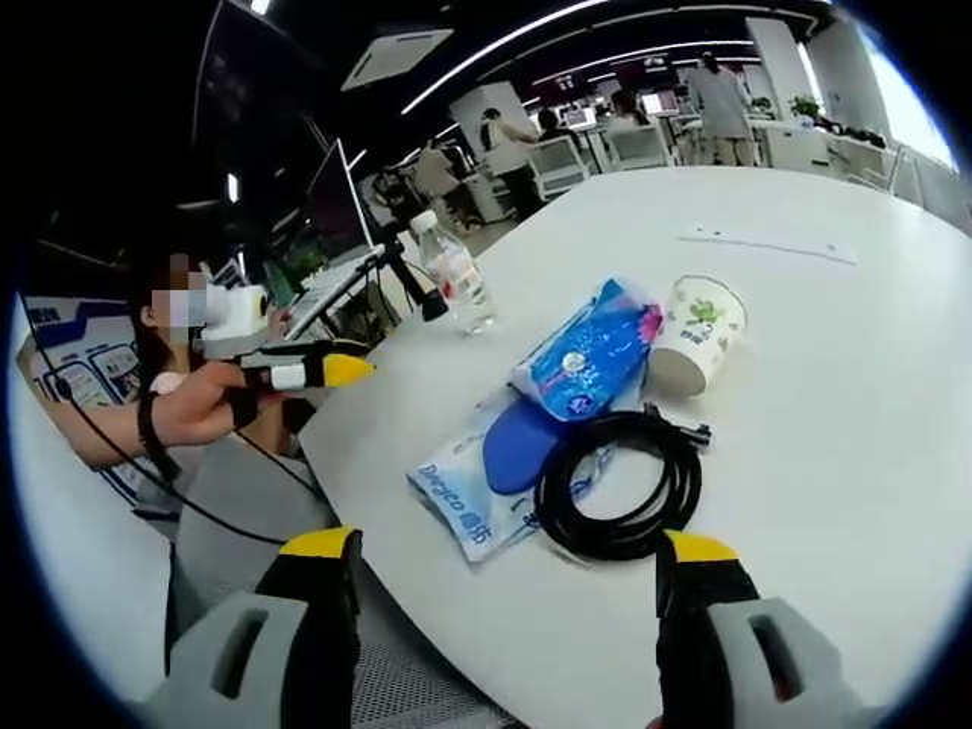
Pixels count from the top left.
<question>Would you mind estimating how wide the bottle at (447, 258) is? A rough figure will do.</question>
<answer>6 centimetres</answer>
